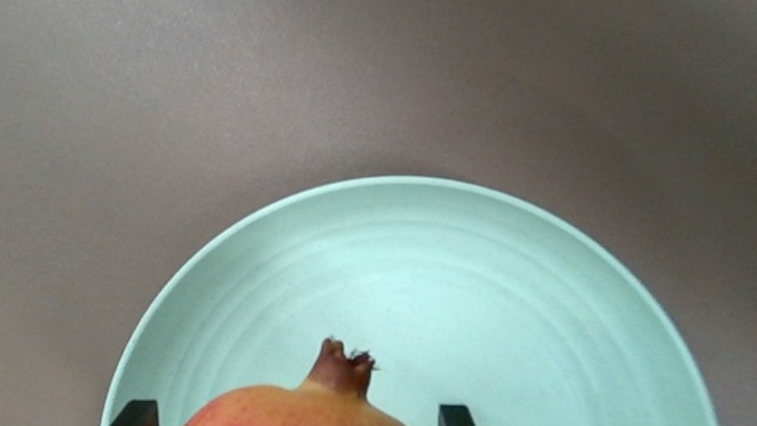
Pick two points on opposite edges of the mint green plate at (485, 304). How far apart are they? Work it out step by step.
Physical size ≈ 20.1 cm
Edge pixels: (167, 285), (706, 391)
Size in the image = √((706 - 167)² + (391 - 285)²) = 549 px
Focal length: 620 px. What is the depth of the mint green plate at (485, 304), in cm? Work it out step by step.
Distance = focal length · physical size / size in the image = 620 · 20.1 / 549 = 22.7 cm
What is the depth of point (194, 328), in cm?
23.7
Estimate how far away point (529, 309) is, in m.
0.236
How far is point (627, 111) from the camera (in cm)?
23.8
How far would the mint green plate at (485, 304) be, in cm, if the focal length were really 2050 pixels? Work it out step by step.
Distance = focal length · physical size / size in the image = 2050 · 20.1 / 549 = 75.1 cm
